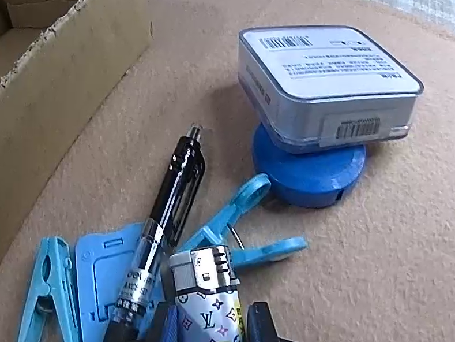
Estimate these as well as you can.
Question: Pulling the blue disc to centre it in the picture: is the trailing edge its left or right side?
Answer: right

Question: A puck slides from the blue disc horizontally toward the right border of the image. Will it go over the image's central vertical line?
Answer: no

